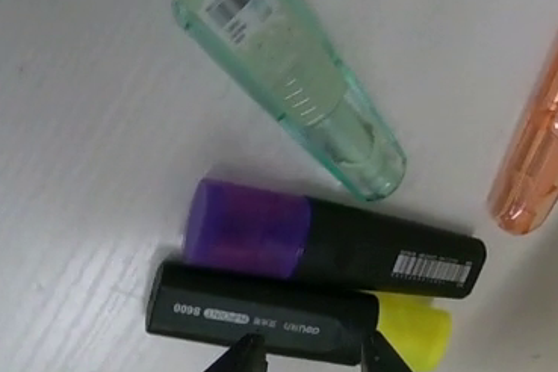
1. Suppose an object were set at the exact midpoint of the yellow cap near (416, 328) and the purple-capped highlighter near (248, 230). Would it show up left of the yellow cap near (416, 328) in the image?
Yes
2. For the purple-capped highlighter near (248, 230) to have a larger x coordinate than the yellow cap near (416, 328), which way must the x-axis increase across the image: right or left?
Left
